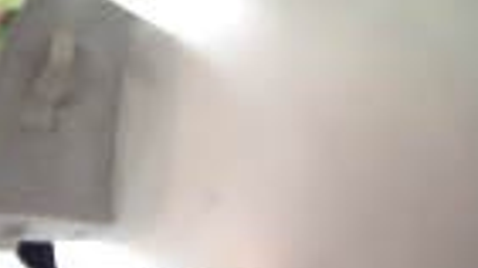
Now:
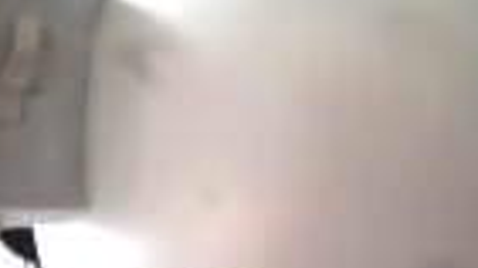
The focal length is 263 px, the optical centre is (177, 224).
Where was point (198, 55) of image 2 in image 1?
[233, 69]
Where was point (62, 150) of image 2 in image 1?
[91, 162]
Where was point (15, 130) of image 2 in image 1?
[45, 138]
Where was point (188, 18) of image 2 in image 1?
[222, 34]
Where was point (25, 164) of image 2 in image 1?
[53, 172]
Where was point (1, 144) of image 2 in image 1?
[31, 150]
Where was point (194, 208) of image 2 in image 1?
[230, 218]
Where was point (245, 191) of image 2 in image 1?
[285, 199]
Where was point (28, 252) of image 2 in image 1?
out of view
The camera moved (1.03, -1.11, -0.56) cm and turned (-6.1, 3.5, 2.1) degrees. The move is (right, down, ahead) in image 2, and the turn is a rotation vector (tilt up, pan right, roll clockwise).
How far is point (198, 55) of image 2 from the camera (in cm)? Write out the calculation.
Match in image 1: (233, 69)
Lens distortion: too large to triangulate
Depth ≈ 15.5 cm
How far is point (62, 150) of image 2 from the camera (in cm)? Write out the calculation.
Match in image 1: (91, 162)
Lens distortion: too large to triangulate
Depth ≈ 24.2 cm
